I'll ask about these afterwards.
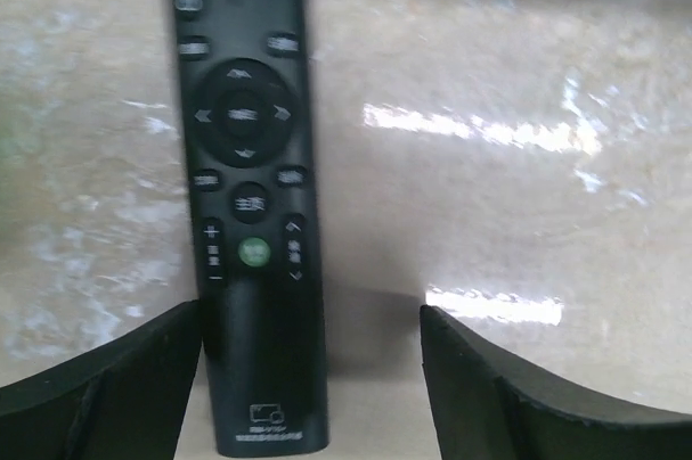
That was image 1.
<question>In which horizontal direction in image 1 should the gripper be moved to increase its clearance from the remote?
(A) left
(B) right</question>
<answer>(B)</answer>
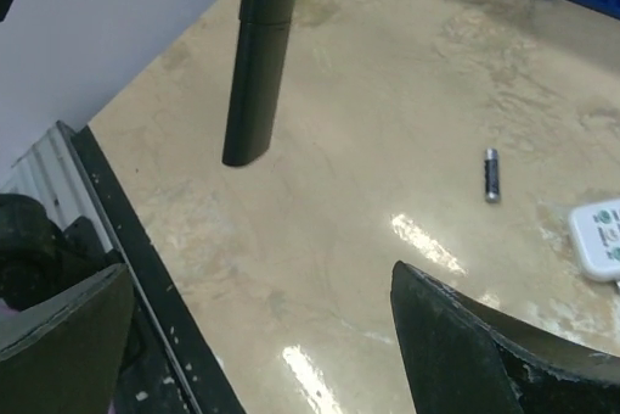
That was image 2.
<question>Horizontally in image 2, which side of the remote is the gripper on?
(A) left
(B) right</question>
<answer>(A)</answer>
